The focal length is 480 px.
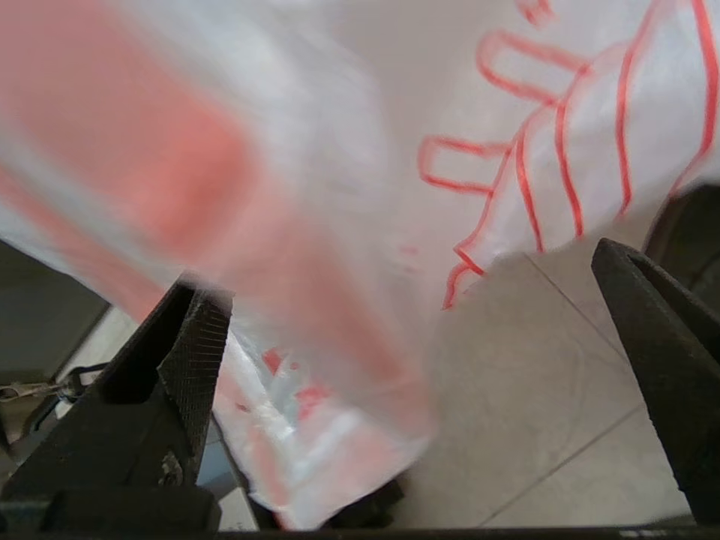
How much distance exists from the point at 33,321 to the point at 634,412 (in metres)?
0.96

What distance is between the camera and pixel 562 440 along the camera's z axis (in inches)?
19.55

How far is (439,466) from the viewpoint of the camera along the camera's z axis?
1.857 ft

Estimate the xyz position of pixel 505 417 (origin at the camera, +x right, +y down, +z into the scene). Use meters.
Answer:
(0.161, 0.163, 0.532)

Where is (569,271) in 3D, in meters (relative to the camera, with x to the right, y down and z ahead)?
(0.225, 0.001, 0.514)

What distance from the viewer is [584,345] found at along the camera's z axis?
0.50 meters

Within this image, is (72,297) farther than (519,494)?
Yes

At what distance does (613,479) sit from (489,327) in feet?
0.64

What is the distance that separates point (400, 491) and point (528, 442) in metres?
0.17

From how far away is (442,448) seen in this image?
0.57m

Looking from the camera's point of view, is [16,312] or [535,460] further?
[16,312]

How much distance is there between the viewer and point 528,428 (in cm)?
51.7

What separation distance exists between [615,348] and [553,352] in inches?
2.39

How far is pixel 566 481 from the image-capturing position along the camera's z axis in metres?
0.49

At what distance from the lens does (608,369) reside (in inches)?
18.94

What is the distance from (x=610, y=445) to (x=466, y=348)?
0.18m

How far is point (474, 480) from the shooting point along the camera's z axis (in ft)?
1.78

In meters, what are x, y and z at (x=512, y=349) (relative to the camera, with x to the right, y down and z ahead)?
(0.170, 0.088, 0.537)

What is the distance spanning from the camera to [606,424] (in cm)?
47.6

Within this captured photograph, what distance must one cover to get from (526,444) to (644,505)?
0.12 metres

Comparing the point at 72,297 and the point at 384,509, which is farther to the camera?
the point at 72,297
